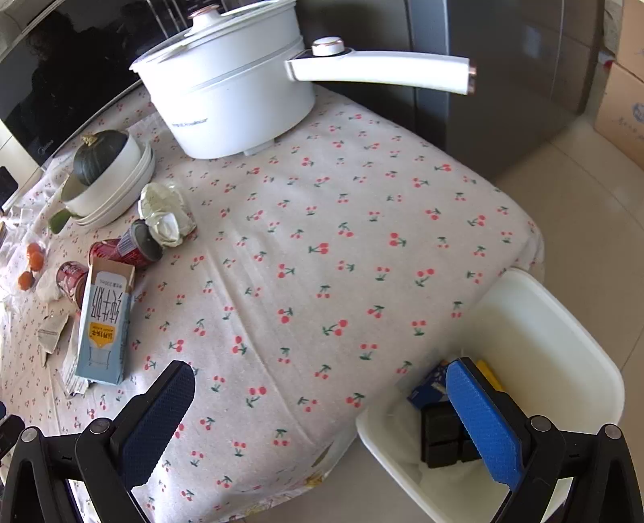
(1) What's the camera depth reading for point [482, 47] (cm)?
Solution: 29.3 centimeters
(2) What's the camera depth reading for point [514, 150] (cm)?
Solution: 54.4 centimeters
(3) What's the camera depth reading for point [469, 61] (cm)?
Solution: 21.8 centimeters
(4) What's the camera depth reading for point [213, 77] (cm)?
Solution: 25.9 centimeters
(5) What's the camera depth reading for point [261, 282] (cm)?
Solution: 25.3 centimeters
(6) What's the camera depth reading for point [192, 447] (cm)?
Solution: 18.6 centimeters
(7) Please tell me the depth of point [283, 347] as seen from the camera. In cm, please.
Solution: 21.7 centimeters
